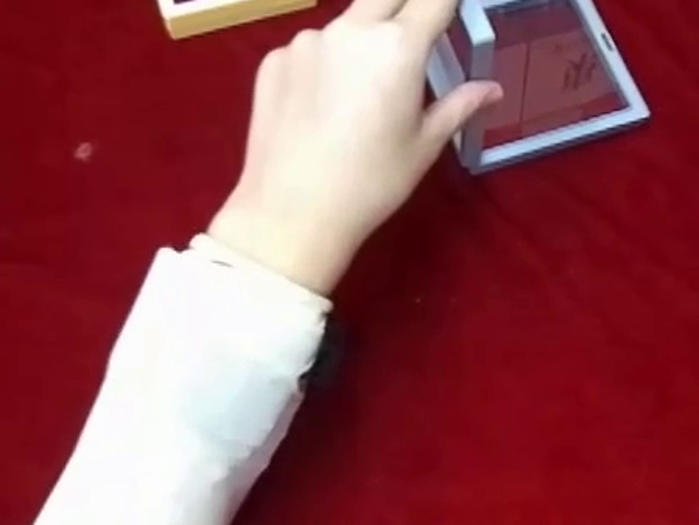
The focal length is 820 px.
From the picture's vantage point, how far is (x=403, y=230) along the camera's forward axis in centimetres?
43.7

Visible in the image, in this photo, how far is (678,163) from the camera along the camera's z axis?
0.443 metres

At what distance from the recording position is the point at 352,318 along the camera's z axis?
1.367 feet

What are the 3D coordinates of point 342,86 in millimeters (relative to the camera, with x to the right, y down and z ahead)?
(-2, -66, 313)

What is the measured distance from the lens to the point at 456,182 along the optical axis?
0.448 m

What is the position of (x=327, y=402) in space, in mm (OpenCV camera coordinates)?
(-10, 67, 399)

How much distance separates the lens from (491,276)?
1.387 feet

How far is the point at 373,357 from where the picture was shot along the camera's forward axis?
0.408 meters

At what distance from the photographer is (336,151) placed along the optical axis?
312 millimetres

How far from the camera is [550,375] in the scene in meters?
0.399

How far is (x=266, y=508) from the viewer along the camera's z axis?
0.383m

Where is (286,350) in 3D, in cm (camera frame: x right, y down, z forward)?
(-2.2, 3.2, 30.5)
